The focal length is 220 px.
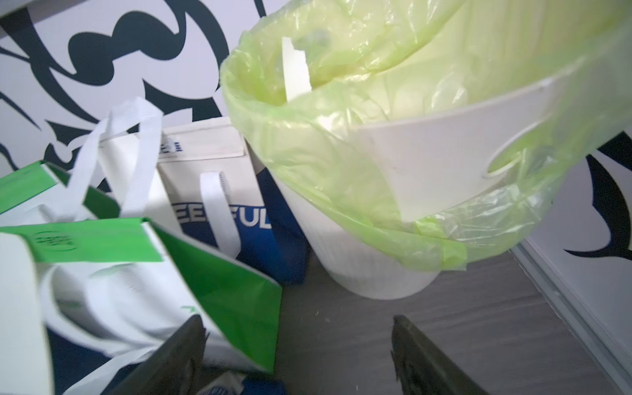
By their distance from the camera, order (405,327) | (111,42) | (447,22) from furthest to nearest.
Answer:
(111,42), (447,22), (405,327)

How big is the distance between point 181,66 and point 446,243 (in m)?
0.525

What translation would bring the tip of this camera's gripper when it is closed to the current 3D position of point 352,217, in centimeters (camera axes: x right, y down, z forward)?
(3.1, -3.9, 5.2)

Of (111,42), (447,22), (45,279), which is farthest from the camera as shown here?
(111,42)

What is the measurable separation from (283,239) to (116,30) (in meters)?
0.459

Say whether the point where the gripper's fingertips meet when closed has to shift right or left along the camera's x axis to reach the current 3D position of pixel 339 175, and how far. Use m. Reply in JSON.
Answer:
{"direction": "right", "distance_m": 0.020}

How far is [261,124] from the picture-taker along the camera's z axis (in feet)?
0.417

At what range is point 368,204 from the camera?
0.461 feet

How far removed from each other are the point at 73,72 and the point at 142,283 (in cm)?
50.3

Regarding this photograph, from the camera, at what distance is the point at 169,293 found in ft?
0.568

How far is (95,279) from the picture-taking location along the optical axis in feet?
0.586

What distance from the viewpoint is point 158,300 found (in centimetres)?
17.8

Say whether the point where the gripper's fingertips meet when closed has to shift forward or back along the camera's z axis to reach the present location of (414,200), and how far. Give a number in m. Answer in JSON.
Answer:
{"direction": "forward", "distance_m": 0.043}

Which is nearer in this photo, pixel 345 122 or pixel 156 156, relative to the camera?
pixel 345 122

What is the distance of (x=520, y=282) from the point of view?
298 millimetres

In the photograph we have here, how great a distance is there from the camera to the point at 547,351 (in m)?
0.253

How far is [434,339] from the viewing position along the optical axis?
28.5 centimetres

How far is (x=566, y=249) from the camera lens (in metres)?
0.306

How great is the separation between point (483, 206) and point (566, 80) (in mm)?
68

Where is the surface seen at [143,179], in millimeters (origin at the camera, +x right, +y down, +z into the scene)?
(-145, -17, 199)

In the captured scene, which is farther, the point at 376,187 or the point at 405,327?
the point at 376,187

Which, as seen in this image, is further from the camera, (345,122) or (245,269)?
(245,269)

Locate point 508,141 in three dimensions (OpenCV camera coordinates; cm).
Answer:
(10.4, -2.8, 11.2)

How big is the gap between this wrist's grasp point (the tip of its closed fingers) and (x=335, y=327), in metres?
0.261

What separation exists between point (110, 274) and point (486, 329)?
0.408 meters

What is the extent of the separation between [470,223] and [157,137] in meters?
0.271

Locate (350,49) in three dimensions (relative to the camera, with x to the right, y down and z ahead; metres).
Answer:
(0.058, -0.176, 0.279)
